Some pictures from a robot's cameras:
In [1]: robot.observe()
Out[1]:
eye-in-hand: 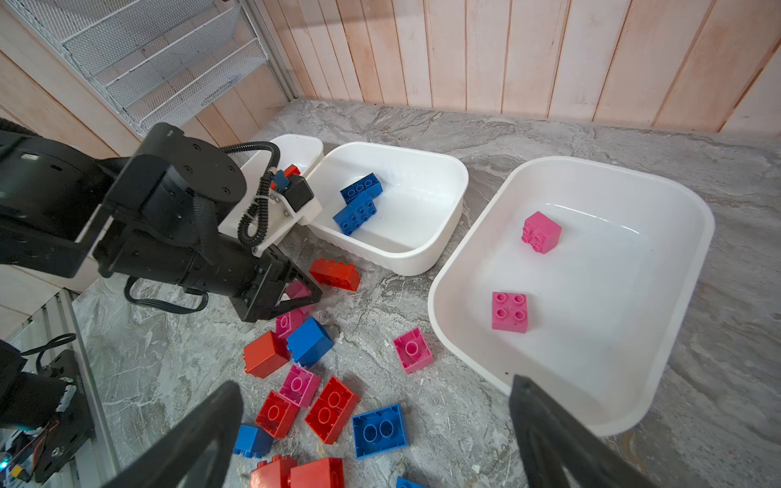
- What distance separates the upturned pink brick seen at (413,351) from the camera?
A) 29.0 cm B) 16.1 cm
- A
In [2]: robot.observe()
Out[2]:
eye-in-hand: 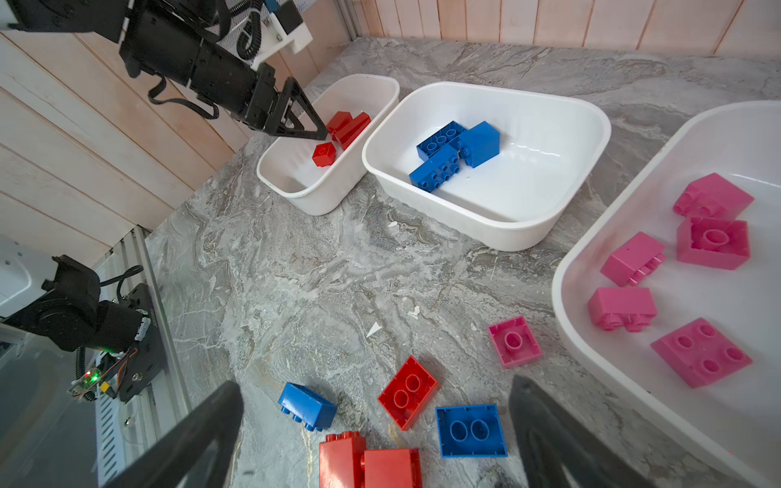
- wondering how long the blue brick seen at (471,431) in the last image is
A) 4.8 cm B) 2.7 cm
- A
